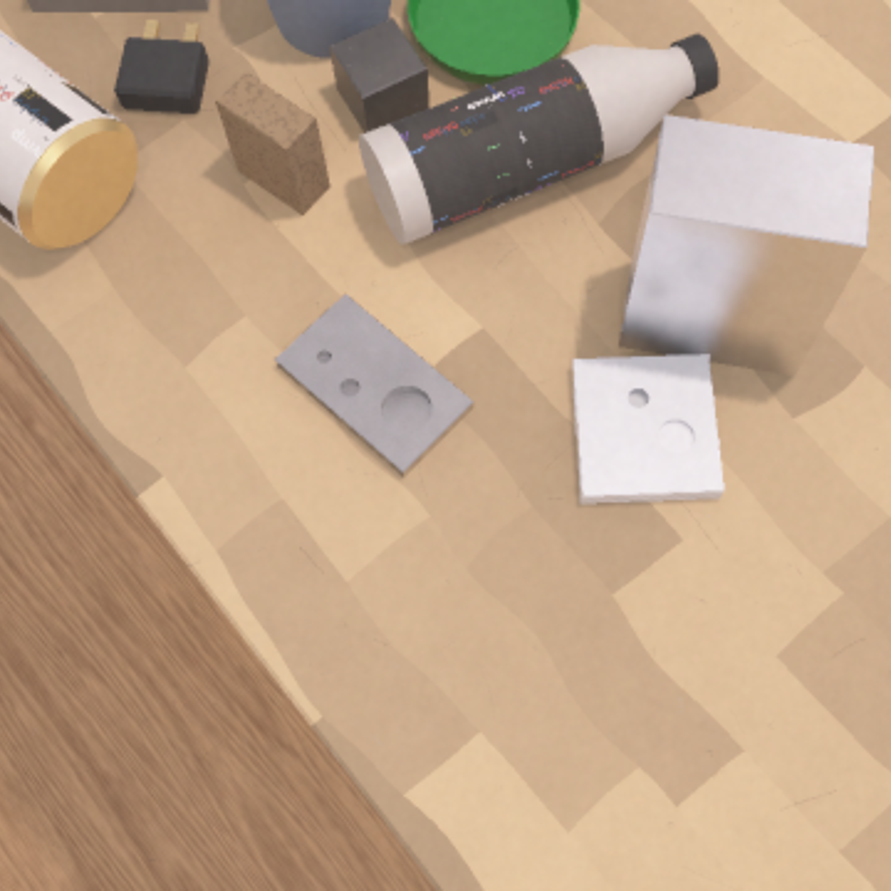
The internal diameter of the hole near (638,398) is 1.0 cm.
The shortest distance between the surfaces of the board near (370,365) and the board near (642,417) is 4.9 cm.
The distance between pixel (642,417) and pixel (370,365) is 13.4 cm.
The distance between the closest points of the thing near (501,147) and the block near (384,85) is 2.0 cm.
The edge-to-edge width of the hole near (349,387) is 1.0 cm.
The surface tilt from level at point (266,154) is 90 deg.
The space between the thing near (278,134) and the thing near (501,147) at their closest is 1.8 cm.
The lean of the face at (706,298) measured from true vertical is 0 deg.
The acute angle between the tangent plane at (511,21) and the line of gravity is 90 deg.
